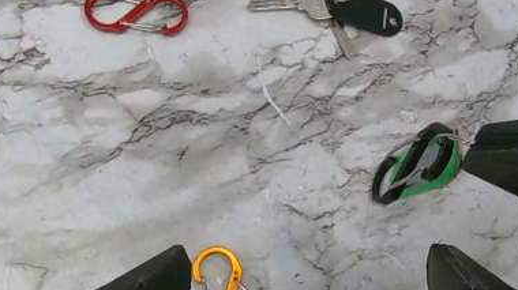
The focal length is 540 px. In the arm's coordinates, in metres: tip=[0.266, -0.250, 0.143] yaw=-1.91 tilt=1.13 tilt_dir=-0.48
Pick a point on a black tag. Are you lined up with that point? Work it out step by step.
Black tag: pixel (359, 10)
Where the gripper would land if it went straight down: (247, 284)
Error right in the picture ≈ 0.060 m
Error up in the picture ≈ 0.159 m
Picture right, in the arm's axes = (cos(yaw), sin(yaw)) = (cos(-1.91), sin(-1.91)) = (-0.333, -0.943)
Picture up, in the arm's axes = (-sin(yaw), cos(yaw)) = (0.943, -0.333)
Move = error right * picture right + error up * picture up = 0.060 * (-0.333, -0.943) + 0.159 * (0.943, -0.333) = (0.130, -0.110) m
Target = tip + move = (0.266, -0.250) + (0.130, -0.110) = (0.396, -0.360) m
Distance to move = sqrt(0.130^2 + (-0.110)^2) = 0.170 m
Lined up (within 0.02 m)? 0.170 >= 0.02, so no
